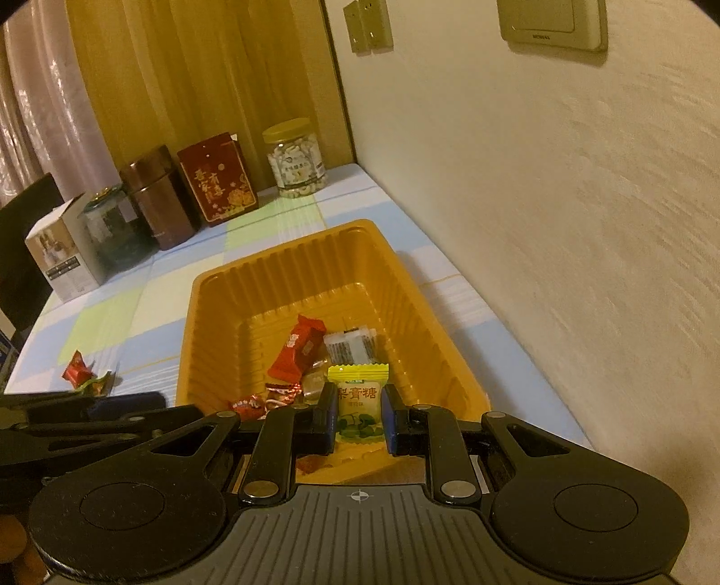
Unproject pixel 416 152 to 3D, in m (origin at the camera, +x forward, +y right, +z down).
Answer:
(0.383, 0.073, -0.199)

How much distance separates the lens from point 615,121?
0.11 meters

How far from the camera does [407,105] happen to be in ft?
1.15

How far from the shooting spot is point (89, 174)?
51.2 centimetres

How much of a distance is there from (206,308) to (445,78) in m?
0.33

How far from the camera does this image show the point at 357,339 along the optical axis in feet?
0.99

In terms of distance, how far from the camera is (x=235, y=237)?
21.63 inches

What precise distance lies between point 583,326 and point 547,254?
0.06 metres

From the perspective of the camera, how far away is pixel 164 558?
0.114 feet

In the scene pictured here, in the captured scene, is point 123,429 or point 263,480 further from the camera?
point 123,429

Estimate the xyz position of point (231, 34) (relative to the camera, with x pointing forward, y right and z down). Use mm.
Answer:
(443, -241, -525)

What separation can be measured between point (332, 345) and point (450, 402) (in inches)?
4.97

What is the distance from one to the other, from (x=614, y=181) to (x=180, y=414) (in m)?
0.27

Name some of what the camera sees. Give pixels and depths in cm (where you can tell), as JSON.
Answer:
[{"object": "brown canister", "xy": [158, 198], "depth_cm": 52.6}, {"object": "orange tray", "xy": [203, 288], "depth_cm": 34.5}, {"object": "red packet", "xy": [297, 353], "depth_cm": 29.6}, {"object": "white box", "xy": [61, 252]}, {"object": "nut jar", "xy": [295, 158], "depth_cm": 55.6}, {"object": "red box", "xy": [218, 180], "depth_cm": 55.0}]

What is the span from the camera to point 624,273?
0.478ft

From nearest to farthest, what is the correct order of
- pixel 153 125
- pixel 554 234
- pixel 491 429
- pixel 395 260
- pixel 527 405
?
pixel 491 429, pixel 554 234, pixel 527 405, pixel 395 260, pixel 153 125

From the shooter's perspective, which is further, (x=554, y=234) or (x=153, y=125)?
(x=153, y=125)

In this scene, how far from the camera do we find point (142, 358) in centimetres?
37.7
